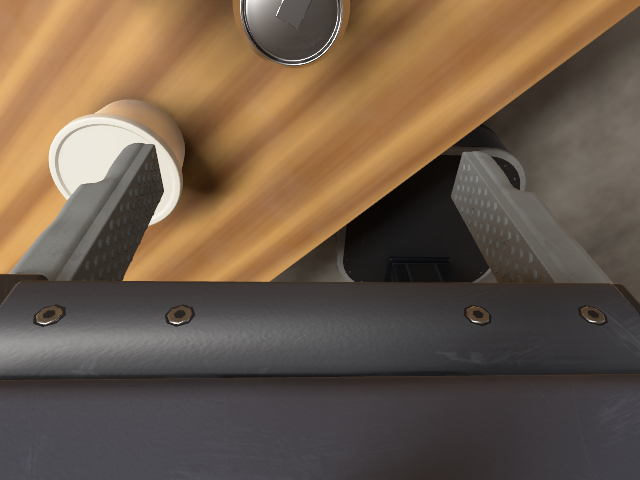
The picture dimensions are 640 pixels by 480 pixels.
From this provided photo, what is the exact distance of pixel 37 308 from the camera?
71mm

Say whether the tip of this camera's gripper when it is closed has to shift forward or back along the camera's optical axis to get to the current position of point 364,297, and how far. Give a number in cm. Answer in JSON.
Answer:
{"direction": "back", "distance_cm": 8.5}

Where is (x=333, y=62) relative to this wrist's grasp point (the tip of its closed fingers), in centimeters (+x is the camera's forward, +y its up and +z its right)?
(21.5, 13.0, 1.5)

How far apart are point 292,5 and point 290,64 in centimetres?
3.1

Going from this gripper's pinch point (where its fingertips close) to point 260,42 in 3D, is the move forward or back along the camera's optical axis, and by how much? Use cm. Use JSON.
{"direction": "forward", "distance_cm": 8.5}

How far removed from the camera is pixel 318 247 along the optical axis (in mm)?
1524

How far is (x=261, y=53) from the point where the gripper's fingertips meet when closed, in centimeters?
12.2

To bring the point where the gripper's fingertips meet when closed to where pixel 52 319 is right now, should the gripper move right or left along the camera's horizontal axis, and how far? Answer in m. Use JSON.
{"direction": "left", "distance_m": 0.040}

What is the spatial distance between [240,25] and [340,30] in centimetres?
5.8

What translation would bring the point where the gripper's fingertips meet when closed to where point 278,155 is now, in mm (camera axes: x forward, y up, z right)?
(267, 58, -38)

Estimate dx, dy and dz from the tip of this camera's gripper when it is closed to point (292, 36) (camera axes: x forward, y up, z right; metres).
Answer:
(0.084, 0.090, -0.012)

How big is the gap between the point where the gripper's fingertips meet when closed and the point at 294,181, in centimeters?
28.9

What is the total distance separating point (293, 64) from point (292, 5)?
0.100 ft

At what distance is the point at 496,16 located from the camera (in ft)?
1.183

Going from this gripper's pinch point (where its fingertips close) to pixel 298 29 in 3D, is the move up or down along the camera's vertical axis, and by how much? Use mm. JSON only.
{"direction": "up", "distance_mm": 93}

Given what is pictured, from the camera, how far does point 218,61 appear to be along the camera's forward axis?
37.2 cm

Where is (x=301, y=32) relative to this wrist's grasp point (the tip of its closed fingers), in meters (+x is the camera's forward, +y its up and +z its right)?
(0.083, 0.092, -0.007)

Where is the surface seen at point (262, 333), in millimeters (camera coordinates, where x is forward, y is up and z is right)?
(69, -15, -9)

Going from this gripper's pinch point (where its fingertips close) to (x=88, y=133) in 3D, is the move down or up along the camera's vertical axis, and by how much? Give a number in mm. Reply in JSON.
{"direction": "up", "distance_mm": 57}

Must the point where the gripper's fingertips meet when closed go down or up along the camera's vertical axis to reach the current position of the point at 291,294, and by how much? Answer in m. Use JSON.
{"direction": "down", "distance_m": 0.035}
